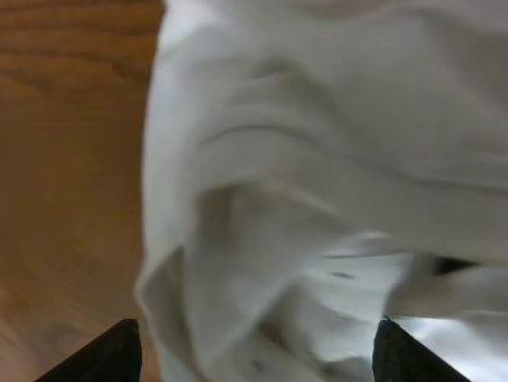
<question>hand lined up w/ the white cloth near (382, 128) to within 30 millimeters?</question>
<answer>no</answer>
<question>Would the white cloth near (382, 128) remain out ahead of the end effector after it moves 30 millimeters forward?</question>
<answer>yes</answer>
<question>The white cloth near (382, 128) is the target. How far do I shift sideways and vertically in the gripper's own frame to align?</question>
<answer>36 millimeters to the right / 46 millimeters up</answer>
